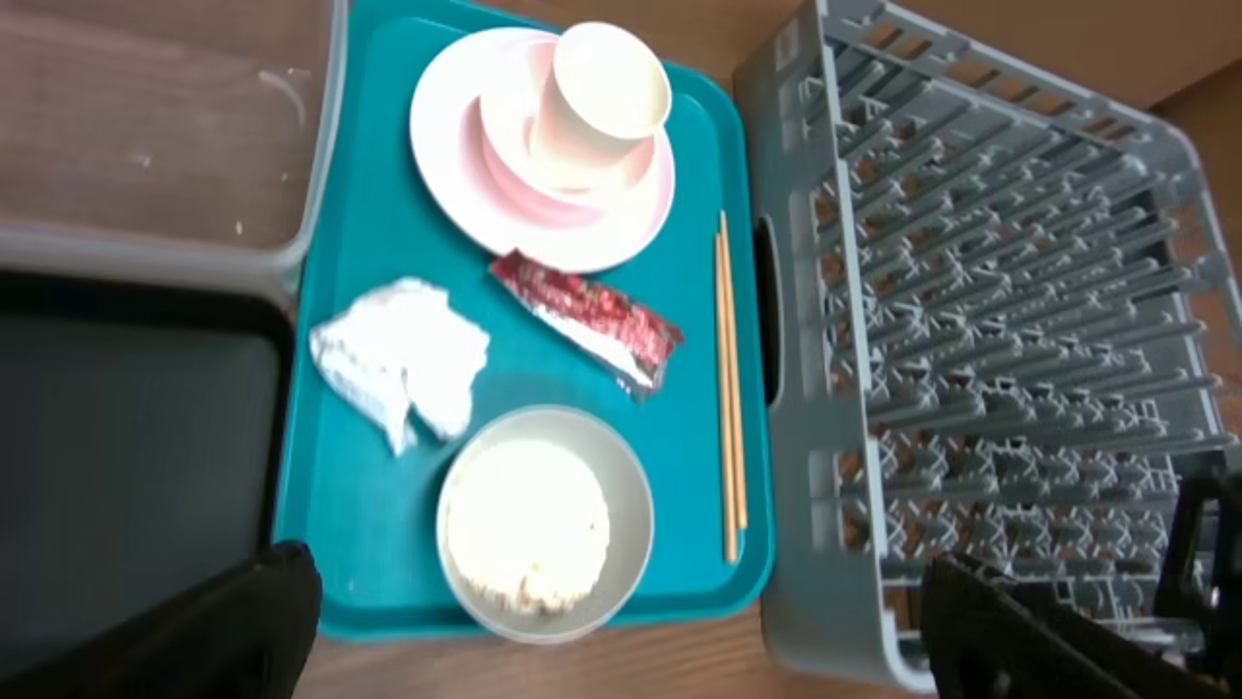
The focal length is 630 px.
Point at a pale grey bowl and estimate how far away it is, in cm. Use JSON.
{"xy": [554, 424], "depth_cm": 36.4}
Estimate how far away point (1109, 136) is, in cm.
65.6
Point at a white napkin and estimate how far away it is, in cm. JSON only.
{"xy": [398, 350], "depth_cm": 32.5}
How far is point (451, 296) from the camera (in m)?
0.391
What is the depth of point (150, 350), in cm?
31.9
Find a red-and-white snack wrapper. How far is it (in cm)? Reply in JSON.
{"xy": [596, 317], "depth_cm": 39.9}
